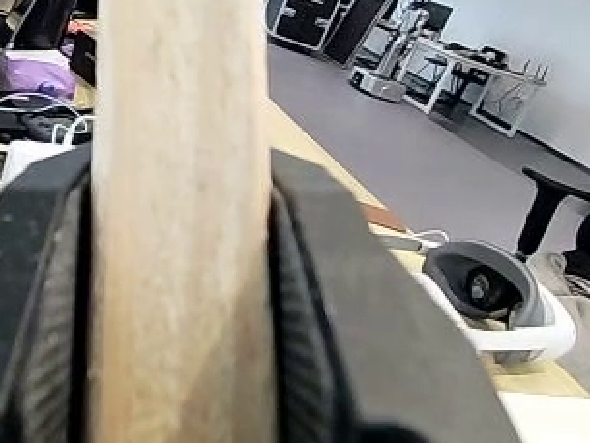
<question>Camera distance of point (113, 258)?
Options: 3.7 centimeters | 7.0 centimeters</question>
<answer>7.0 centimeters</answer>
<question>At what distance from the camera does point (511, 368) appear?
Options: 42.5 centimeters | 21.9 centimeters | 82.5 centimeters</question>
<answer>82.5 centimeters</answer>
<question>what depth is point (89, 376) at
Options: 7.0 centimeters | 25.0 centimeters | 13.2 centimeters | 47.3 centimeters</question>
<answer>7.0 centimeters</answer>
